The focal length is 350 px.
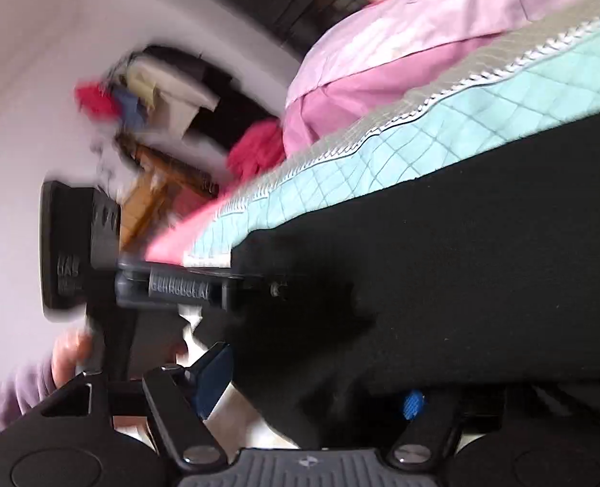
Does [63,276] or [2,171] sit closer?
[63,276]

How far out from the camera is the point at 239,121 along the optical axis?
2129 millimetres

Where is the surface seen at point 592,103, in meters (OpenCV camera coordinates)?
(0.134, -0.067, 0.116)

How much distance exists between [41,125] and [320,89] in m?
1.752

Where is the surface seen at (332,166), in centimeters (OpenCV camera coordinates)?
(3.2, -7.5, 34.9)

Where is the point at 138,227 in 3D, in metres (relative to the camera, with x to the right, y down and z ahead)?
(-0.892, -0.095, 1.859)

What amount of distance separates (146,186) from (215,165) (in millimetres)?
474

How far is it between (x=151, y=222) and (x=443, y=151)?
2008 mm

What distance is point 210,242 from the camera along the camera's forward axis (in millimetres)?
608

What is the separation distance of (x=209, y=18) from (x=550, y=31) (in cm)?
203.7

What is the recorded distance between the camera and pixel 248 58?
1809 millimetres

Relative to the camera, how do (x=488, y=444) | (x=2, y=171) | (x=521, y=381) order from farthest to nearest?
(x=2, y=171)
(x=521, y=381)
(x=488, y=444)

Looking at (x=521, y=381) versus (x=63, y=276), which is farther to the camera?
(x=63, y=276)

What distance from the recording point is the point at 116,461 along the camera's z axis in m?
0.048

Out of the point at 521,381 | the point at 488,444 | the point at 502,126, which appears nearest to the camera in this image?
the point at 488,444

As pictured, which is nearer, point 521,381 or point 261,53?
point 521,381

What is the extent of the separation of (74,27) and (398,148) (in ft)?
8.087

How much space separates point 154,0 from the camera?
5.158 ft

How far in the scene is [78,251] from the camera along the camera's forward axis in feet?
0.605

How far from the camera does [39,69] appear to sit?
5.267 ft

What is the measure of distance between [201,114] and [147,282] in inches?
83.91

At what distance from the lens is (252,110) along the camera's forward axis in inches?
82.57

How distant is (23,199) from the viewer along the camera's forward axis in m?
1.588
